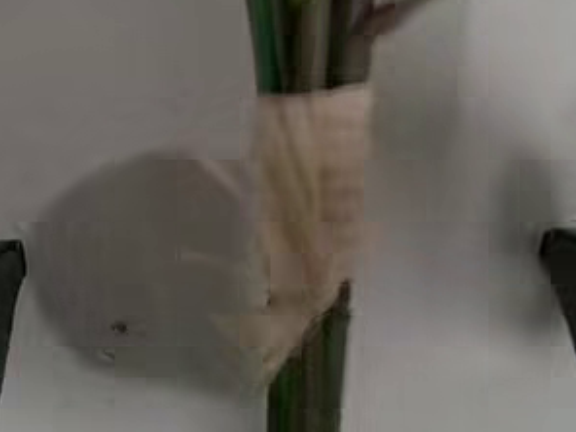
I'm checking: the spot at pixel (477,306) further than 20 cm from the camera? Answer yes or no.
No
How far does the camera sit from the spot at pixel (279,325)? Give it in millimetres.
92
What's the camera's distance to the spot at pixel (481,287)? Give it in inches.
4.4
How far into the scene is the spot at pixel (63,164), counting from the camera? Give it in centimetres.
10.6
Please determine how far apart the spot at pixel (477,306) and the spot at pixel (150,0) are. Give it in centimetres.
6.2
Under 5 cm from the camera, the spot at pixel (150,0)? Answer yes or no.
No
